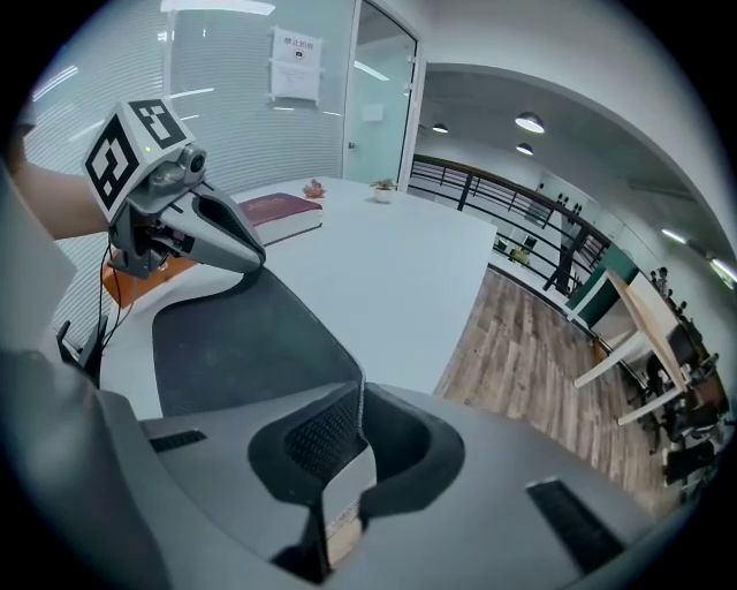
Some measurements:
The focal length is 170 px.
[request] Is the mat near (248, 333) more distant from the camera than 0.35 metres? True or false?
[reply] False
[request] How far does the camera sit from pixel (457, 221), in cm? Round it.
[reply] Around 48 centimetres
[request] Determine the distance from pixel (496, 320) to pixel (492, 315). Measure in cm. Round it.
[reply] Around 6 centimetres
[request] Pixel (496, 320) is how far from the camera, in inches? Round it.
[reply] Around 47 inches
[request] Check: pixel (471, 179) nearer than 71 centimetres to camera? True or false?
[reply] False
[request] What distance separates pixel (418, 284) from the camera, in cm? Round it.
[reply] Around 24 centimetres
